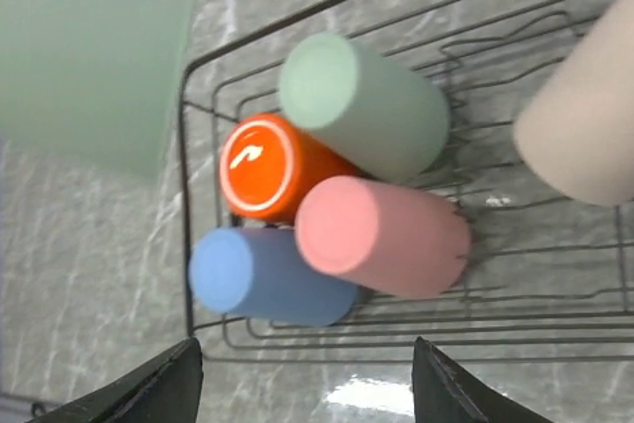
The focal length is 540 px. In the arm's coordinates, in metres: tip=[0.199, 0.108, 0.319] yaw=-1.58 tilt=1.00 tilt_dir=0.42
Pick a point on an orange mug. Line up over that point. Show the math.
Orange mug: at (272, 162)
Where the gripper would land: (535, 311)
Offset right in the image ≈ -0.169 m
Offset up in the image ≈ 0.113 m
Image right, in the arm's axes = (cos(yaw), sin(yaw)) = (cos(-1.58), sin(-1.58)) = (-0.009, -1.000)
Image up, in the arm's axes = (-sin(yaw), cos(yaw)) = (1.000, -0.009)
Move = offset right × image right + offset up × image up = -0.169 × (-0.009, -1.000) + 0.113 × (1.000, -0.009) = (0.115, 0.168) m
Target = tip + move = (0.199, 0.108) + (0.115, 0.168) = (0.314, 0.276) m
Length of the move = √(0.115² + 0.168²) = 0.204 m
Lined up before moving (within 0.02 m)? 0.204 ≥ 0.02, so no
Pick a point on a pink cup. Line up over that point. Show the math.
Pink cup: at (395, 240)
Where the gripper would land: (535, 311)
Offset right in the image ≈ -0.055 m
Offset up in the image ≈ 0.047 m
Image right, in the arm's axes = (cos(yaw), sin(yaw)) = (cos(-1.58), sin(-1.58)) = (-0.009, -1.000)
Image up, in the arm's axes = (-sin(yaw), cos(yaw)) = (1.000, -0.009)
Move = offset right × image right + offset up × image up = -0.055 × (-0.009, -1.000) + 0.047 × (1.000, -0.009) = (0.047, 0.055) m
Target = tip + move = (0.199, 0.108) + (0.047, 0.055) = (0.246, 0.163) m
Length of the move = √(0.047² + 0.055²) = 0.072 m
Lined up before moving (within 0.02 m)? 0.072 ≥ 0.02, so no
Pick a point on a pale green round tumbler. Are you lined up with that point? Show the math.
Pale green round tumbler: at (356, 99)
Where the gripper would land: (535, 311)
Offset right in the image ≈ -0.074 m
Offset up in the image ≈ 0.132 m
Image right, in the arm's axes = (cos(yaw), sin(yaw)) = (cos(-1.58), sin(-1.58)) = (-0.009, -1.000)
Image up, in the arm's axes = (-sin(yaw), cos(yaw)) = (1.000, -0.009)
Move = offset right × image right + offset up × image up = -0.074 × (-0.009, -1.000) + 0.132 × (1.000, -0.009) = (0.133, 0.073) m
Target = tip + move = (0.199, 0.108) + (0.133, 0.073) = (0.332, 0.181) m
Length of the move = √(0.133² + 0.073²) = 0.152 m
Lined up (within 0.02 m)? 0.152 ≥ 0.02, so no
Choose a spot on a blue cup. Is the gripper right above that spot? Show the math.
Blue cup: at (247, 271)
Where the gripper would land: (535, 311)
Offset right in the image ≈ -0.154 m
Offset up in the image ≈ 0.029 m
Image right, in the arm's axes = (cos(yaw), sin(yaw)) = (cos(-1.58), sin(-1.58)) = (-0.009, -1.000)
Image up, in the arm's axes = (-sin(yaw), cos(yaw)) = (1.000, -0.009)
Move = offset right × image right + offset up × image up = -0.154 × (-0.009, -1.000) + 0.029 × (1.000, -0.009) = (0.030, 0.154) m
Target = tip + move = (0.199, 0.108) + (0.030, 0.154) = (0.229, 0.262) m
Length of the move = √(0.030² + 0.154²) = 0.157 m
Lined up (within 0.02 m)? 0.157 ≥ 0.02, so no
